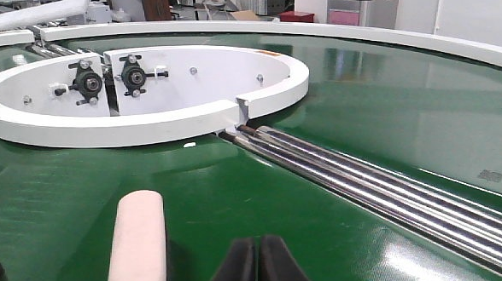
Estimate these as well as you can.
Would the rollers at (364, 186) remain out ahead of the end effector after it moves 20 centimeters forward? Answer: yes
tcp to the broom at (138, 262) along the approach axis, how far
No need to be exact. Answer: 14 centimeters
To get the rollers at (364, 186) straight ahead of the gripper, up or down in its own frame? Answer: down
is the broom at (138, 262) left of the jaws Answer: yes
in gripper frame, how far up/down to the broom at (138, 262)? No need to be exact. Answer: down: 9 centimeters
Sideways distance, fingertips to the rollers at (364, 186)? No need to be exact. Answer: right: 13 centimeters
